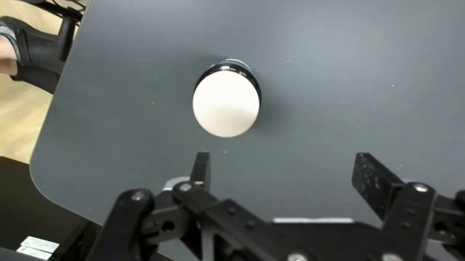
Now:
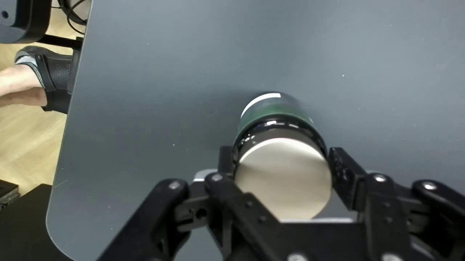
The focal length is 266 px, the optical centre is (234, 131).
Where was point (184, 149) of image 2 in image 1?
[162, 112]
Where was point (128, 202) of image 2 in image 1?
[109, 154]
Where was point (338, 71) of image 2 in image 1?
[286, 60]
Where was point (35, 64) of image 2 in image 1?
[13, 37]
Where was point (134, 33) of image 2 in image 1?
[131, 11]
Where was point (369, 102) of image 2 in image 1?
[308, 86]
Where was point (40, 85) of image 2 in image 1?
[15, 57]
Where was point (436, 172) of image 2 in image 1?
[353, 145]
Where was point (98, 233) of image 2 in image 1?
[79, 181]
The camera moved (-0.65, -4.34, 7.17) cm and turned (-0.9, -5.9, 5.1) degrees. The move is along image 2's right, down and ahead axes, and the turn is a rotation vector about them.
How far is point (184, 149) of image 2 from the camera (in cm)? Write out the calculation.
Match in image 1: (162, 112)
Lens distortion: small
Corrected for the turn = (162, 112) rotated by (0.9, 5.9, -5.1) degrees = (189, 113)
Disparity in y = 113 − 149 = -36 px
Pixels from centre = 113 − 131 = -18 px
Depth = (focal length × move down − pixels from centre × move ahead) / disparity = (266 × (-4.34) − (-18) × 7.17) / (-36) = (-1154.44 − (-129.06)) / (-36) = -1025.38 / (-36) = 28.5 cm
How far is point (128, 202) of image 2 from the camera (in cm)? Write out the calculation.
Match in image 1: (109, 154)
Lens distortion: small
Corrected for the turn = (109, 154) rotated by (0.9, 5.9, -5.1) degrees = (143, 158)
Disparity in y = 158 − 202 = -44 px
Pixels from centre = 158 − 131 = 27 px
Depth = (focal length × move down − pixels from centre × move ahead) / disparity = (266 × (-4.34) − 27 × 7.17) / (-44) = (-1154.44 − 193.59) / (-44) = -1348.03 / (-44) = 30.6 cm
